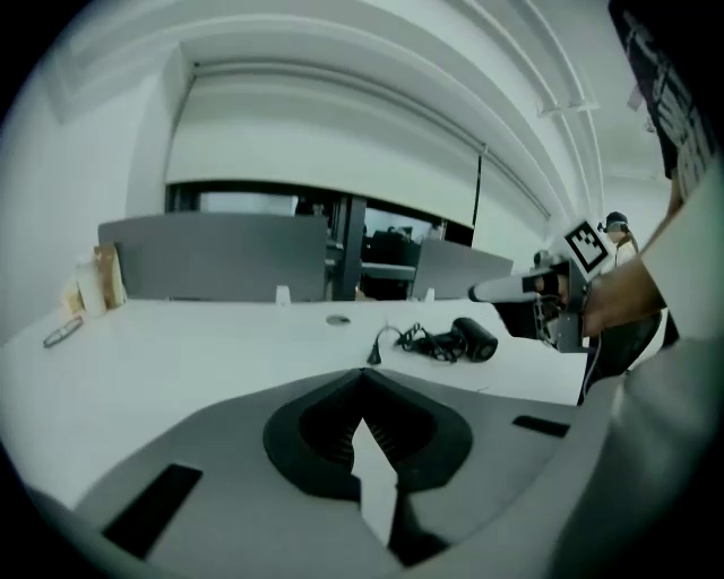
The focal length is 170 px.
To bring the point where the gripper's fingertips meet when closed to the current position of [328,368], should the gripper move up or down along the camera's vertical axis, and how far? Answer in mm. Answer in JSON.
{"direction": "down", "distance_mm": 88}

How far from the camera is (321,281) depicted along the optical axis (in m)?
0.50

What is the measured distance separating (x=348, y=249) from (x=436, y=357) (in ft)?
2.07

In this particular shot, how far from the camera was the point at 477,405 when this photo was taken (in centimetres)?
5.2

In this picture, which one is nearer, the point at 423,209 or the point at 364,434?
the point at 364,434

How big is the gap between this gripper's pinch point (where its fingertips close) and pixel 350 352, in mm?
236

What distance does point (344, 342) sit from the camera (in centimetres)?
36.2

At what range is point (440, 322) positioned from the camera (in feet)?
1.63

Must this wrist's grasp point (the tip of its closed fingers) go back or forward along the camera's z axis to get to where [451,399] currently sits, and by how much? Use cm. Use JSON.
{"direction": "back", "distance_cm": 5.0}

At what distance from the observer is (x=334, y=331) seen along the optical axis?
396 millimetres

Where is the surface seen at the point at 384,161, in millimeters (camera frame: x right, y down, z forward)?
(115, -610, 707)

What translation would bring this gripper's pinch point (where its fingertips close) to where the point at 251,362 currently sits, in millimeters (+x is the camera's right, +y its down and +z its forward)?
(-198, 78, 146)

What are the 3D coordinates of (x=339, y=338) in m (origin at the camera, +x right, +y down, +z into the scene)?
(-0.045, 0.115, 0.372)

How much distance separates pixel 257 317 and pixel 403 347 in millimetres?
365

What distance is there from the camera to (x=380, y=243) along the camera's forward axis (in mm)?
927

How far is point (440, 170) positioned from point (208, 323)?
4.009 ft

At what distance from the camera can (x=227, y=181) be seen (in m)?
0.55

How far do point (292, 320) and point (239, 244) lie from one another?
9.75 inches

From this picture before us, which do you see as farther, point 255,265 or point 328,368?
point 255,265

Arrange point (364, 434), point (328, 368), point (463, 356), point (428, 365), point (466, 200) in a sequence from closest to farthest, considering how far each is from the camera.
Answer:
point (364, 434) < point (328, 368) < point (428, 365) < point (463, 356) < point (466, 200)

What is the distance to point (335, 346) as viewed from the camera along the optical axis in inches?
13.48

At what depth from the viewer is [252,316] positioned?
0.40m

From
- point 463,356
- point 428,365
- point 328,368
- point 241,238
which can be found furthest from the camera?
point 241,238

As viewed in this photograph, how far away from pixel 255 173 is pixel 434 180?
0.90 meters

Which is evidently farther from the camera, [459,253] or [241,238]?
[459,253]

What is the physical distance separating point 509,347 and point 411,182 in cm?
83.8

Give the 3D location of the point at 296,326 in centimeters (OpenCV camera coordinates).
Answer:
(-15.2, 9.3, 39.2)
